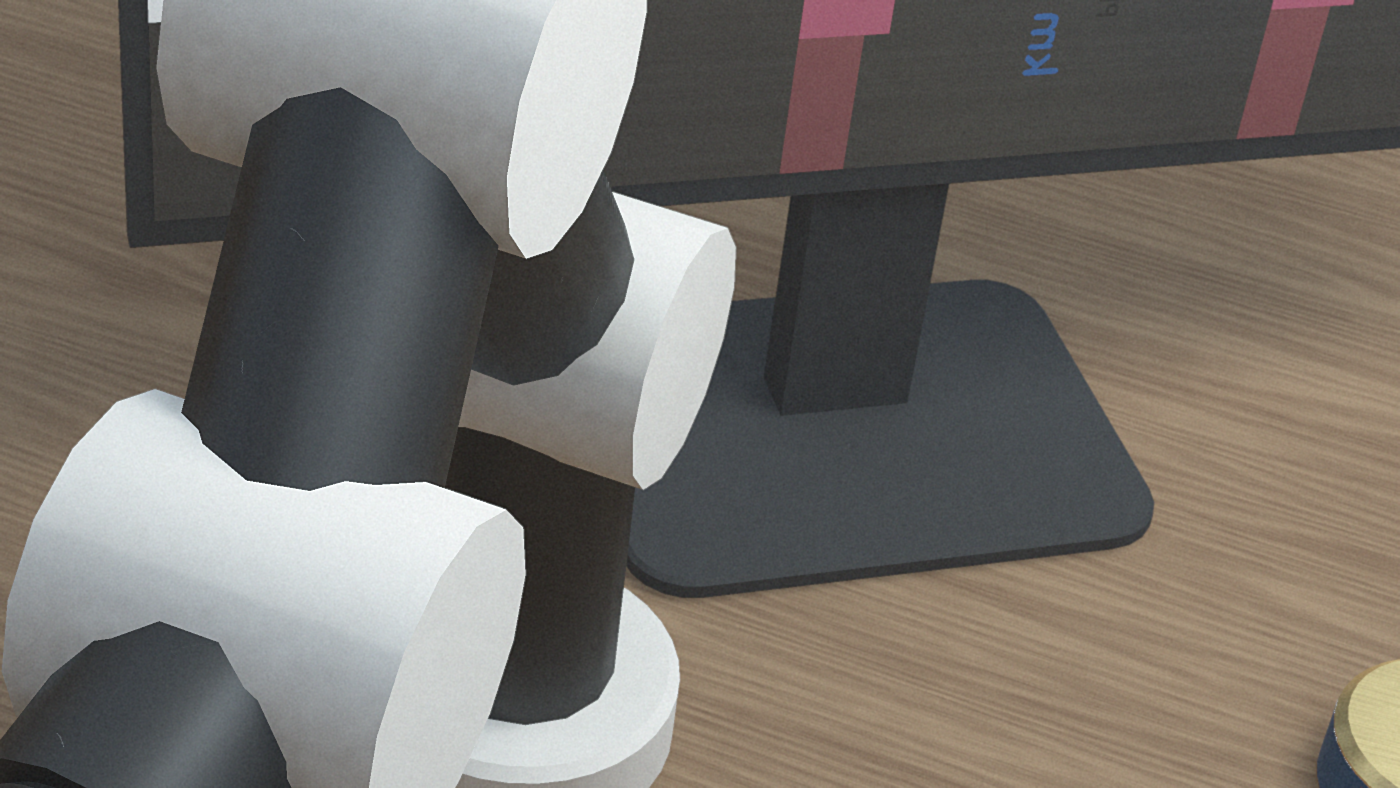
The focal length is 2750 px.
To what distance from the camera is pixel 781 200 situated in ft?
4.128

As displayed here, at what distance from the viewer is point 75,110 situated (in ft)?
4.124

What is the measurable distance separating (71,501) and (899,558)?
0.495 m

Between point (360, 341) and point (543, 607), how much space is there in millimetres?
285

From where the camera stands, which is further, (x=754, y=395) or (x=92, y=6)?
(x=92, y=6)

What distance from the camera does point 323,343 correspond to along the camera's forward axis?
632 mm

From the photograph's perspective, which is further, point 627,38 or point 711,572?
point 711,572

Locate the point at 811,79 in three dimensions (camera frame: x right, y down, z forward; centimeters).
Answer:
(4.1, -11.5, 100.4)

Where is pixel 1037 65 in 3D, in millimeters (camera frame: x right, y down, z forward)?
(126, -123, 1028)

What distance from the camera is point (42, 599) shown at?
2.026 ft

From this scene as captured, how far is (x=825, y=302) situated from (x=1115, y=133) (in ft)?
0.430

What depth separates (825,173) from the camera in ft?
3.395

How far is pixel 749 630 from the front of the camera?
1.037m

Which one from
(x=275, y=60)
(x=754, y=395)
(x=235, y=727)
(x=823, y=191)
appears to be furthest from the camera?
(x=754, y=395)

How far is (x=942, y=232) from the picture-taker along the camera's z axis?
125.1cm

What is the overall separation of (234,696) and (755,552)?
0.469 m

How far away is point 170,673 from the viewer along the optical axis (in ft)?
1.978
